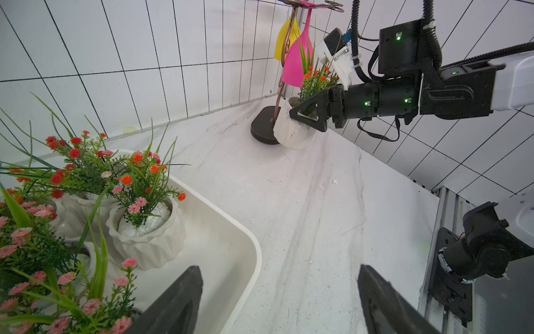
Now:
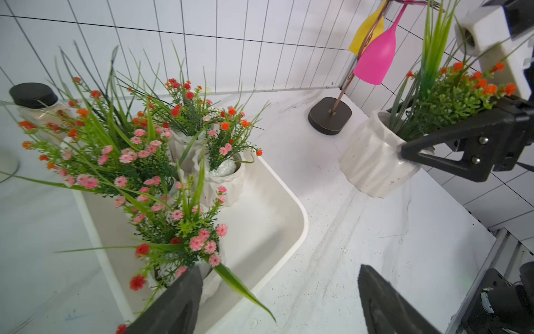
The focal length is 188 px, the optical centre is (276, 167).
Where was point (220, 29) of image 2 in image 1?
[126, 62]
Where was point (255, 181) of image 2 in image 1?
[199, 221]
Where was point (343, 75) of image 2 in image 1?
[278, 81]
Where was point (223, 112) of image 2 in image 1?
[132, 159]
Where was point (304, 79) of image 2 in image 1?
[241, 93]
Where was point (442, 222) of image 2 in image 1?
[393, 198]
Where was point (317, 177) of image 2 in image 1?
[270, 191]
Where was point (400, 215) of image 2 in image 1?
[356, 204]
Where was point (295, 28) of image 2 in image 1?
[215, 46]
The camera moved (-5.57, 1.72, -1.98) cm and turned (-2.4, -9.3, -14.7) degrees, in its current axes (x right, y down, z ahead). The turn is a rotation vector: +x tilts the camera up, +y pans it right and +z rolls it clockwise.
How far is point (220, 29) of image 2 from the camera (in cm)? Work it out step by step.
Match in image 1: (126, 62)
Lens distortion: small, but non-square pixels can throw off triangulation
Estimated depth: about 48.0 cm
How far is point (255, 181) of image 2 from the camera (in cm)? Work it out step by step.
Match in image 1: (199, 221)
Lens distortion: small
With the camera's turn undone = (199, 221) rotated by (2.4, 9.3, 14.7) degrees = (224, 194)
Shift in x = 224 - 255 = -31 px
Pixels from centre = 224 - 276 = -52 px
Depth = (focal length * move right - pixels from centre * move ahead) / shift = (188 * (-5.57) - (-52) * (-1.98)) / (-31) = (-1047.16 - 102.96) / (-31) = -1150.12 / (-31) = 37.1 cm
